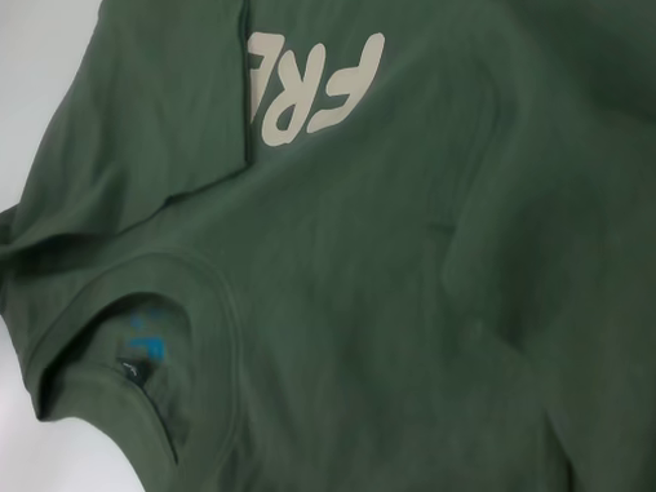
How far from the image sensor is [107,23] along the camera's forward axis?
50.7 centimetres

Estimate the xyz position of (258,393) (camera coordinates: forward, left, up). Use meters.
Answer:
(0.319, 0.028, -0.060)

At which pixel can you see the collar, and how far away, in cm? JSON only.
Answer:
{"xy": [137, 353], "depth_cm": 39.2}

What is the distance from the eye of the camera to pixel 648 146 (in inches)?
8.71

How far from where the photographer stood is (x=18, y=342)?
0.482 metres

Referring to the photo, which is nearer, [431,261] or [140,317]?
[431,261]

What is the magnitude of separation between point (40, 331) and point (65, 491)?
9.6 cm

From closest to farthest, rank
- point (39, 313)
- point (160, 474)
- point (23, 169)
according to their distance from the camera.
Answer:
point (160, 474) < point (39, 313) < point (23, 169)

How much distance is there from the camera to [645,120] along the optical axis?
229mm

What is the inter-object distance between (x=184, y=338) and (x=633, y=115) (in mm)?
224

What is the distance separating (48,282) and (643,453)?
0.367 m

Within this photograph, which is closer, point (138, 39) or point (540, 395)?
point (540, 395)

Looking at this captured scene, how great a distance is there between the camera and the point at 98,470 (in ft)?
1.285

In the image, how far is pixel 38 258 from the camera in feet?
1.598

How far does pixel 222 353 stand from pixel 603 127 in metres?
0.189

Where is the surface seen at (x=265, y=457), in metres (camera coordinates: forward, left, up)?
(0.306, 0.024, -0.082)

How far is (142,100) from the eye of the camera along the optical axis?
466mm

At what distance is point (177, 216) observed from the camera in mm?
411
